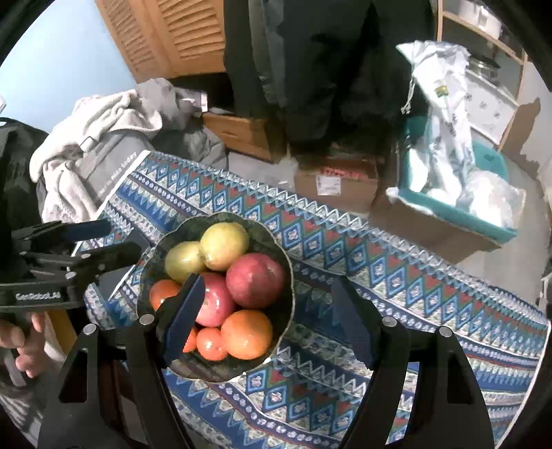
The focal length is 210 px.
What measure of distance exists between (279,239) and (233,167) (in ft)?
2.257

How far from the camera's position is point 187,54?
1.748 feet

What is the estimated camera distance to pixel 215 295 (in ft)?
0.798

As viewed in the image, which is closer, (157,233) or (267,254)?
(267,254)

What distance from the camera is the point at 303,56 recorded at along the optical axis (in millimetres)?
299

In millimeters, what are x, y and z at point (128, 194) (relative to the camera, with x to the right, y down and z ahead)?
(-327, -67, 425)

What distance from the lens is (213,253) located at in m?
0.258

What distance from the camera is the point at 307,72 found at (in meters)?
0.332

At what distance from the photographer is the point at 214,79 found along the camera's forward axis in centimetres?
78.3

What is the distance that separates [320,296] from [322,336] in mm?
53

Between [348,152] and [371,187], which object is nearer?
[371,187]

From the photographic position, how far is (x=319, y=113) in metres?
0.422

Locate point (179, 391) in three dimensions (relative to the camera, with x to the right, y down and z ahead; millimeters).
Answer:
(-130, 250, 222)

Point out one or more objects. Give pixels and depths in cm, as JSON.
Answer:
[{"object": "dark scalloped bowl", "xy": [283, 300], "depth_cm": 24.2}]

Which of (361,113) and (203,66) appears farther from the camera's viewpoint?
(203,66)

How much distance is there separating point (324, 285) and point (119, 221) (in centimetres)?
45.2

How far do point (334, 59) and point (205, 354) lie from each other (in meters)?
0.532

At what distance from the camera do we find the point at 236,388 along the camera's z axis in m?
0.226
